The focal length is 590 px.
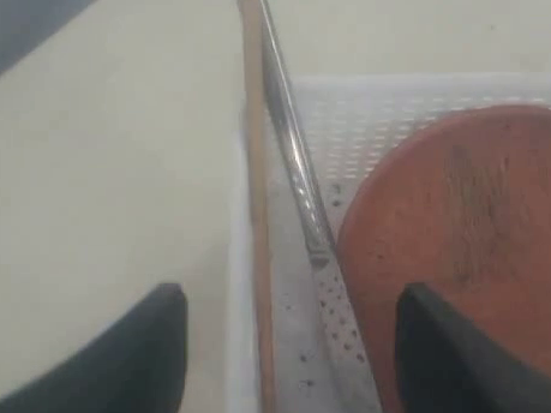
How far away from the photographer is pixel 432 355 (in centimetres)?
9.7

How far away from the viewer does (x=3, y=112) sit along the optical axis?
318mm

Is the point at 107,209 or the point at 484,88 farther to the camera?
the point at 107,209

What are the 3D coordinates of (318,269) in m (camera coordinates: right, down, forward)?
(0.017, 0.025, 0.235)

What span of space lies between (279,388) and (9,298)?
0.132m

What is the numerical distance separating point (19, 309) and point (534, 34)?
12.35 inches

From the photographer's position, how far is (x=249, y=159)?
0.707ft

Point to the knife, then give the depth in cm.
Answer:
[305, 208], 23.1 cm

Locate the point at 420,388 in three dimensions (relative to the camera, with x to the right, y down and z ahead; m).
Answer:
(0.025, 0.031, 0.103)

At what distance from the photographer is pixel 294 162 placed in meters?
0.227

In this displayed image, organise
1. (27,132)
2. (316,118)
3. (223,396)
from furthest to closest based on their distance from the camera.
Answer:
(27,132) > (223,396) > (316,118)

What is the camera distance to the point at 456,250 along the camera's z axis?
252 millimetres

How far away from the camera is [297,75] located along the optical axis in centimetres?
32.8

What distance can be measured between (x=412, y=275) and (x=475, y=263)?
0.092 feet

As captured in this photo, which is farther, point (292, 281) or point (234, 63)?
point (234, 63)

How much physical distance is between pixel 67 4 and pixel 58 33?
19 mm

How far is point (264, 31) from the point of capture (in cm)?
21.1

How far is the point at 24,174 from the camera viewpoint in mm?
306
